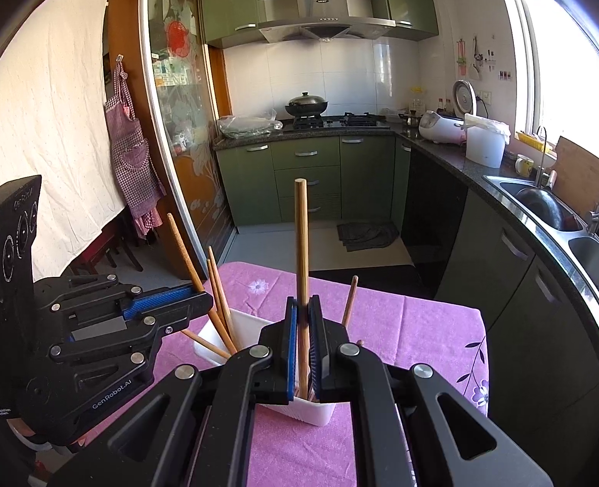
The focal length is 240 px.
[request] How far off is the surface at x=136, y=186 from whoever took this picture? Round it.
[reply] 40 inches
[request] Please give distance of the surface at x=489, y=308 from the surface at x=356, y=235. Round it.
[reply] 49 inches
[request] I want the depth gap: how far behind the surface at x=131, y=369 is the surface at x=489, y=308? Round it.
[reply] 21 inches
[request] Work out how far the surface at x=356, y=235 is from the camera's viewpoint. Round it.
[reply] 70 inches
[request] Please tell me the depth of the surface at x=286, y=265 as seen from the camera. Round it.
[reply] 63 inches
